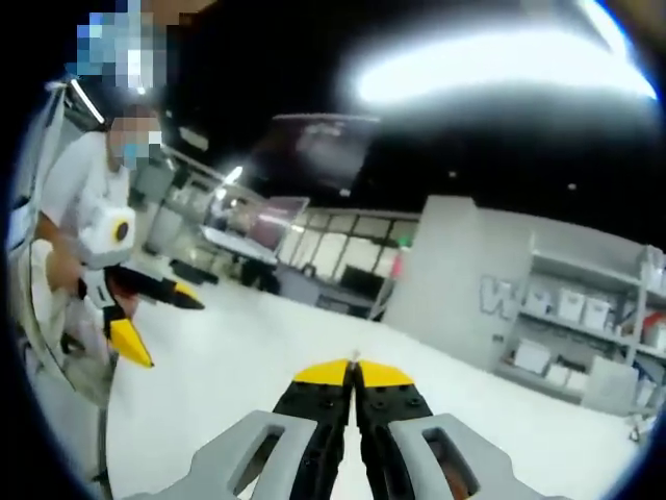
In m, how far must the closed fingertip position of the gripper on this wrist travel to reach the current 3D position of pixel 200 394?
0.199

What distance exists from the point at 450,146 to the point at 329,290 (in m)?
2.289

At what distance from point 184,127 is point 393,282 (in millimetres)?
5358

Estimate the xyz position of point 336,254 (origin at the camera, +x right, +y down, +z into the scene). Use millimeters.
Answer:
(-200, -59, 4723)

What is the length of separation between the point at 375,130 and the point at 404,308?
249.2cm

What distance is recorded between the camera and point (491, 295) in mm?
2129

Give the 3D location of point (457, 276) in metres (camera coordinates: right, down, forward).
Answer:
(1.383, 0.237, 2.497)

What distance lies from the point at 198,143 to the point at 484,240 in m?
5.804

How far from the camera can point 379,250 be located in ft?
13.354

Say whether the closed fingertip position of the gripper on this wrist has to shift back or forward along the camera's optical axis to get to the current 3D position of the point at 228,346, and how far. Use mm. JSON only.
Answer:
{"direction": "forward", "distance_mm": 178}

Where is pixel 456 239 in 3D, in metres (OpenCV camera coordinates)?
(1.471, -0.245, 2.688)

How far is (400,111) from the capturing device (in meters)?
2.101

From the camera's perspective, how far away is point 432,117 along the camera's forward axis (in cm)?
197.3

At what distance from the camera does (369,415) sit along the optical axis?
65mm

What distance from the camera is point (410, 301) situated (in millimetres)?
2803

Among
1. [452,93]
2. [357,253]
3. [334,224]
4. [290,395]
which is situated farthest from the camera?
[334,224]

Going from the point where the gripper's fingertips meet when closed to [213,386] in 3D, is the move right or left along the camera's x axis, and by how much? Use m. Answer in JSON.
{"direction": "left", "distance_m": 0.168}

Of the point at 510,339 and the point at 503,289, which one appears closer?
the point at 510,339

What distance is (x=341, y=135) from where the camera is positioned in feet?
2.482

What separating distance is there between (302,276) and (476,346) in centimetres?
219.2

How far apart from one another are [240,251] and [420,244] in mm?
2759

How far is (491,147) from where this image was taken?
189.9 centimetres

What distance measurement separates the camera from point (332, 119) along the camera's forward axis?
2.584 feet

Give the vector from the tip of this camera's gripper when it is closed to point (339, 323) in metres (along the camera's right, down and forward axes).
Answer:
(-0.036, 0.210, 0.736)

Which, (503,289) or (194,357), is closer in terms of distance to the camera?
(194,357)

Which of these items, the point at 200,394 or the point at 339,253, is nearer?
the point at 200,394

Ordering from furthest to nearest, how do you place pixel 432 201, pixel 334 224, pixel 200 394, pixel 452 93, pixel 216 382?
pixel 334 224, pixel 432 201, pixel 452 93, pixel 216 382, pixel 200 394
